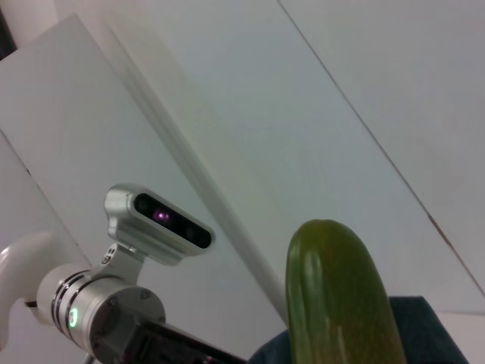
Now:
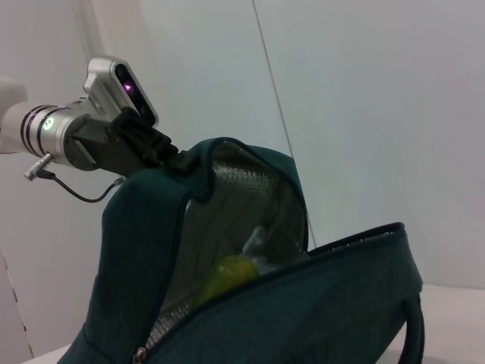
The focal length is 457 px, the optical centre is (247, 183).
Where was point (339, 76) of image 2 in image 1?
[450, 80]
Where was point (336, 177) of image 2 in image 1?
out of view
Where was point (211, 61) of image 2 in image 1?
[272, 101]
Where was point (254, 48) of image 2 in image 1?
[317, 74]
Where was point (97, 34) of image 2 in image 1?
[156, 101]
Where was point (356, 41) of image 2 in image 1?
[461, 26]
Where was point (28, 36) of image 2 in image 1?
[97, 126]
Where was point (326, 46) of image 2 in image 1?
[415, 45]
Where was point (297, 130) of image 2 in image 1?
[410, 159]
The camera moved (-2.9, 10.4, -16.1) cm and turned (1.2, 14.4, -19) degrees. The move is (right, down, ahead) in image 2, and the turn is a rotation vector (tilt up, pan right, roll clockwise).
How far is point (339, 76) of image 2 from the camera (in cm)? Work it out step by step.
Same point in image 1: (450, 80)
Lens distortion: small
Corrected for the turn = (450, 80) rotated by (-1.2, -14.4, 19) degrees = (344, 145)
Shift in y = 145 - 76 = 69 px
Pixels from centre = 145 - 183 = -38 px
Depth = (focal length · move down - pixels from centre · move ahead) / shift = (457 · 10.4 - (-38) · (-16.1)) / 69 = (4752.8 - 611.8) / 69 = 4141 / 69 = 60.0 cm
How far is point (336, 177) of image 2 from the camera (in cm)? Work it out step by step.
Same point in image 1: out of view, so can't triangulate
Depth ≈ 66.8 cm
